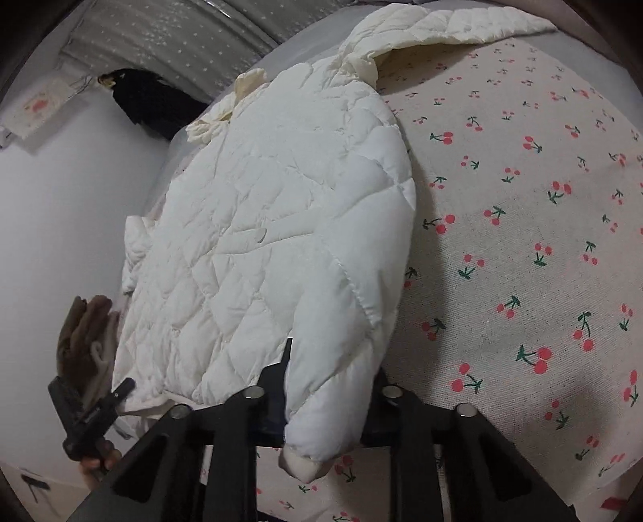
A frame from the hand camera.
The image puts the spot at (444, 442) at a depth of 6.0 cm.
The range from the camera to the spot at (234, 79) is 163.3 cm.
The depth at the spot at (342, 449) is 6.2 cm.
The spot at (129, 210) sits 139.2 cm from the camera.
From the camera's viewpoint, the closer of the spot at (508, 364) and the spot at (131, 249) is the spot at (508, 364).
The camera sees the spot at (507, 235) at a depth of 9.8 cm.
